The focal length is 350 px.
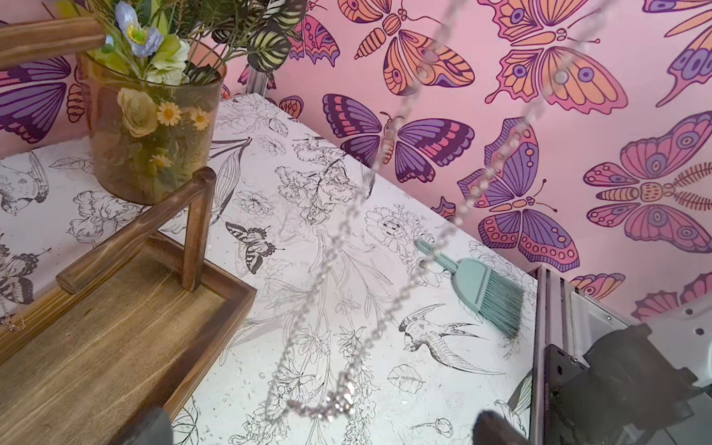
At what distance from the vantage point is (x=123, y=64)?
0.333 meters

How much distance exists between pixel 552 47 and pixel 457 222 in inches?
12.39

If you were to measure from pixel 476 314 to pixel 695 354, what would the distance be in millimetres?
236

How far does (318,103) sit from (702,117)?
64.9cm

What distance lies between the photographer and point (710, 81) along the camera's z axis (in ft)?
1.751

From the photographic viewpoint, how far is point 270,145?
0.665 m

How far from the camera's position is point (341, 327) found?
0.432m

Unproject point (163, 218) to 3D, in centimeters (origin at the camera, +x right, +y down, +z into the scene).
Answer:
(-14.7, -0.3, 25.1)

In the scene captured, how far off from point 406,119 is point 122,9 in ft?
1.725

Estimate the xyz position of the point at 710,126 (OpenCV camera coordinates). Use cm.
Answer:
(50.5, -12.8, 55.3)

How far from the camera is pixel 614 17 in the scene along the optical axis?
1.802ft

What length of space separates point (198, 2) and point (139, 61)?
0.491 ft

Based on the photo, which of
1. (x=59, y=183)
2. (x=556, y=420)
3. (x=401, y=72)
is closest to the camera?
(x=59, y=183)

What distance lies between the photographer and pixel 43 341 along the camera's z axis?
282 mm

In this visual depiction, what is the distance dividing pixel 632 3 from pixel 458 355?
1.717 ft

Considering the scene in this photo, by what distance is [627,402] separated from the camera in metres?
0.389

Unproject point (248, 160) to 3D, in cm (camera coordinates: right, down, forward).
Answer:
(-19.2, -10.2, 60.3)

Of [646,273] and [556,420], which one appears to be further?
[646,273]

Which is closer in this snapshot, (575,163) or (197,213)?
(197,213)

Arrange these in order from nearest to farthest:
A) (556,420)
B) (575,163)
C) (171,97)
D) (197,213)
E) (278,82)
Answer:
(197,213), (171,97), (556,420), (575,163), (278,82)

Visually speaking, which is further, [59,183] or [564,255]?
[564,255]

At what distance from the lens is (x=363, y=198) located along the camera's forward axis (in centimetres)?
66.0

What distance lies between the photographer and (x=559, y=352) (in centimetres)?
54.5
